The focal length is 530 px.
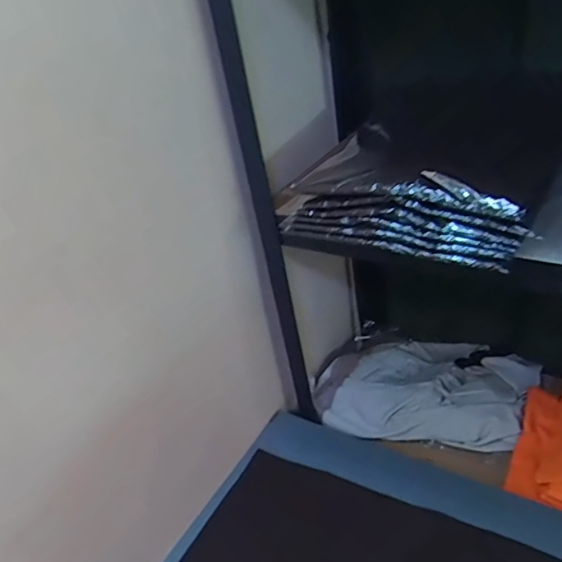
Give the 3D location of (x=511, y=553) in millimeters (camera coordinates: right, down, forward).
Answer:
(307, 363, 711)

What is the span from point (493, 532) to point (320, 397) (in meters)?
0.396

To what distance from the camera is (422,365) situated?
1.095m

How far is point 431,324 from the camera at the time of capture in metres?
1.147

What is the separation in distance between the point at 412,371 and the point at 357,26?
25.55 inches

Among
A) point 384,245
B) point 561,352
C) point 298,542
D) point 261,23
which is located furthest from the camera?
point 561,352

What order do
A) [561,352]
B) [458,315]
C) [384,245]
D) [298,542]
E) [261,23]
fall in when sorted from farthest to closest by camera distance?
[458,315] > [561,352] > [261,23] > [298,542] > [384,245]

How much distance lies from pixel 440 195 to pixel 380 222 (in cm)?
8.2

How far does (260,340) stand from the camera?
2.962ft

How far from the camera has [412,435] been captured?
942mm

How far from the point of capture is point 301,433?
96.1cm

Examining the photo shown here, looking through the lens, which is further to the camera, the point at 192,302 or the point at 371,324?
the point at 371,324

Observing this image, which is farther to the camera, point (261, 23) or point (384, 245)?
point (261, 23)

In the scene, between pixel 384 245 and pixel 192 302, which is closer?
pixel 384 245

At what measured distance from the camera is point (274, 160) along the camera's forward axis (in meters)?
0.966

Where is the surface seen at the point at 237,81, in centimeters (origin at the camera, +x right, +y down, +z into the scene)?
(-5.2, -24.1, 64.4)

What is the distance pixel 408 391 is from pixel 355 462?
20.1 cm

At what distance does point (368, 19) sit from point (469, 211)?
0.468m

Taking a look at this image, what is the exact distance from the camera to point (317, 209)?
25.10 inches

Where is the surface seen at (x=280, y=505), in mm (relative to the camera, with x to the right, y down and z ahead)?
(-1, 332, 786)

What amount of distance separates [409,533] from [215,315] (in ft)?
1.382

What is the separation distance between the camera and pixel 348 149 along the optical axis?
680mm

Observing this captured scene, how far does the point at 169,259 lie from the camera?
77.5cm
